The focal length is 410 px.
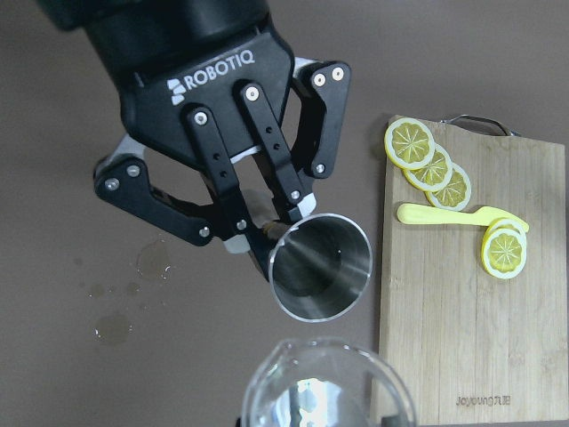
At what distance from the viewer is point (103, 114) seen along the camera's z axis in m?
0.389

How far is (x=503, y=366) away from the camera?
455 mm

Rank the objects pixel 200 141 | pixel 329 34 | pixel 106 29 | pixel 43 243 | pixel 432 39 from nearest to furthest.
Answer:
1. pixel 106 29
2. pixel 200 141
3. pixel 43 243
4. pixel 329 34
5. pixel 432 39

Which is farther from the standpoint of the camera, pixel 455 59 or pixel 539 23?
pixel 539 23

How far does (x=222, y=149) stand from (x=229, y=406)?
297 millimetres

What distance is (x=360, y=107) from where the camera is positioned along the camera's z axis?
18.18 inches

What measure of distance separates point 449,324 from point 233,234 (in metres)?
0.328

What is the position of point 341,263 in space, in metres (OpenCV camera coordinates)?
(0.026, 0.024, 0.192)

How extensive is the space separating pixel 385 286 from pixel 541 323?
0.661ft

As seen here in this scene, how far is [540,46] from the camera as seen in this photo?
21.31 inches

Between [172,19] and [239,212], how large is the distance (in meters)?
0.091

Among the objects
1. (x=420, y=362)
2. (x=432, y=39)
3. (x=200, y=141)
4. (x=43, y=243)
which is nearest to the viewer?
(x=200, y=141)

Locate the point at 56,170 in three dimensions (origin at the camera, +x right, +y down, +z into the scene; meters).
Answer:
(-0.208, -0.038, 0.373)

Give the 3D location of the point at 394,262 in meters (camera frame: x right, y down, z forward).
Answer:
(0.115, 0.054, 0.434)

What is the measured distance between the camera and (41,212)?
366mm

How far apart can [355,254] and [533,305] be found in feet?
1.297

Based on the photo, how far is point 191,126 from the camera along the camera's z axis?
178 millimetres

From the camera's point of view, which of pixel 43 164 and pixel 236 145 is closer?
pixel 236 145

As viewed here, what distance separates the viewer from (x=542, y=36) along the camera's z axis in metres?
0.545

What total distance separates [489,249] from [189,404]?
35.1cm

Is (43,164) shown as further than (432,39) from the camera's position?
No

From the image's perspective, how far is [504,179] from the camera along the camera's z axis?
48.2 centimetres

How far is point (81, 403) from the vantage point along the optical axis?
0.358 m
